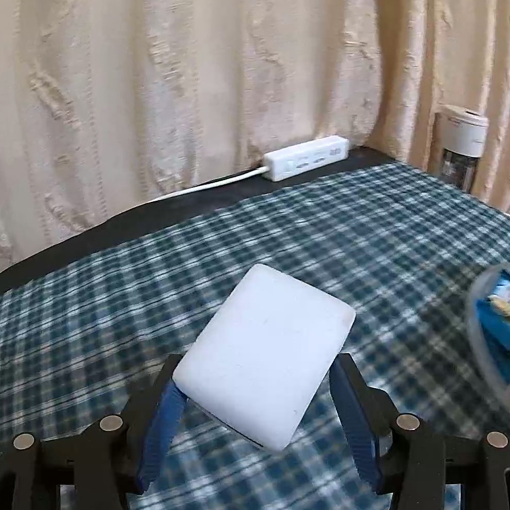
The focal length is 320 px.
**Question:** To grasp the white sponge block seen at 258,363, what opening width is needed? In metres, please. Return JSON.
**Answer:** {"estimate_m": 0.044}

**Question:** Estimate the true distance between the white sponge block seen at 258,363 and the power strip seen at 292,160. In metres, please. Return JSON.
**Answer:** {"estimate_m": 0.482}

**Question:** Which is closest to the camera between the checked cloth seen at 57,351 and the white sponge block seen at 258,363? Return JSON.
**Answer:** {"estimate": "white sponge block"}

